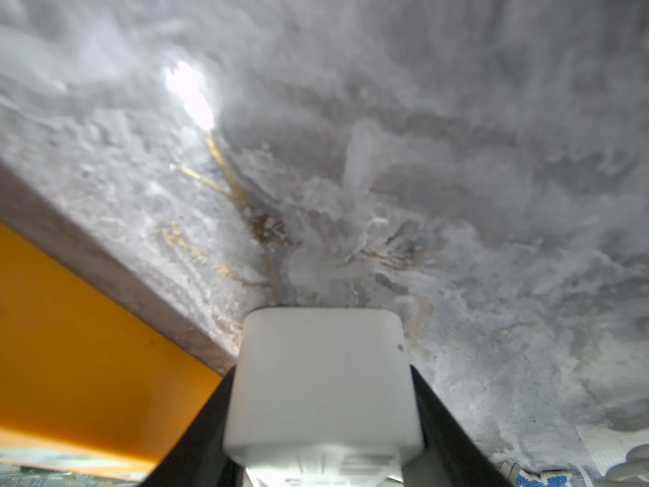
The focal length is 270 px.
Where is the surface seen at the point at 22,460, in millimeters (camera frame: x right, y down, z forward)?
(-87, 59, 81)

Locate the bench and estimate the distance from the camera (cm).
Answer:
[488, 169], 4.7 cm

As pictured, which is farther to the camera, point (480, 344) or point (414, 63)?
point (480, 344)

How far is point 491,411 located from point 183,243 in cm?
17.5

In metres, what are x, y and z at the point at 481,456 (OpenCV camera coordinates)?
(0.036, 0.045, 0.065)

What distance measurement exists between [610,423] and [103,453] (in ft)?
0.804

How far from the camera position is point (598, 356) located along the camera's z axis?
0.100 metres

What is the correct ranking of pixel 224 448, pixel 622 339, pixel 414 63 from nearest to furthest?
1. pixel 414 63
2. pixel 224 448
3. pixel 622 339

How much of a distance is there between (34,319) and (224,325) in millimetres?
43

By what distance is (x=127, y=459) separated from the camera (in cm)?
8.0

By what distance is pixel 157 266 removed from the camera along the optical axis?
68 mm

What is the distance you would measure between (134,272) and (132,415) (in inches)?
1.65

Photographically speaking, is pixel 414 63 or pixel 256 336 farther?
pixel 256 336

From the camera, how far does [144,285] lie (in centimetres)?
7.4

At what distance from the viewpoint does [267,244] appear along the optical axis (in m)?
0.061

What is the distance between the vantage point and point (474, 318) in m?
0.083

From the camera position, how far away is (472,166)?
0.152ft

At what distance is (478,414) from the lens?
15.7 cm

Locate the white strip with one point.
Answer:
(321, 405)
